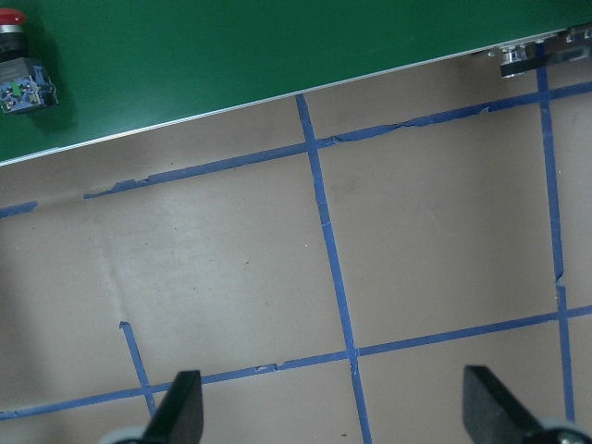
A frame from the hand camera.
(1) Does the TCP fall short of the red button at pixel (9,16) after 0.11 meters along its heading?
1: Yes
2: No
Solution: 1
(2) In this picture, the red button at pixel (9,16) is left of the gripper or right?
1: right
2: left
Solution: 2
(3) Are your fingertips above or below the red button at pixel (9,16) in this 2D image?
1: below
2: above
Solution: 1
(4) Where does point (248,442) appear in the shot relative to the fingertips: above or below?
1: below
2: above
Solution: 1
